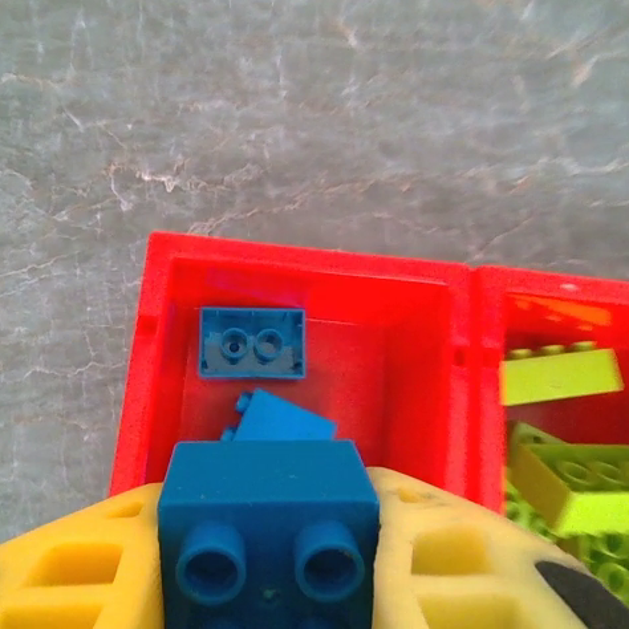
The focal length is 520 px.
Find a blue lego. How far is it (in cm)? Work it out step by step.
Location: (268, 523)
Edge pixels: (158, 534), (377, 534)
Apparent size = 377 - 158 = 219 px
Real size ≈ 3.0 cm
Distance = focal length × real size / apparent size = 520 × 3.0 / 219 = 7.1 cm
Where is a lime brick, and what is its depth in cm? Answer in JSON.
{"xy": [584, 489], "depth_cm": 19.9}
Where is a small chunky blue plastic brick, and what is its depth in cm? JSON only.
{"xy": [271, 417], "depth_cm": 22.0}
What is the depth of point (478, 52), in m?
0.304
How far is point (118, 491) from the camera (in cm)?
16.9
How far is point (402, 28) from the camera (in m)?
0.305
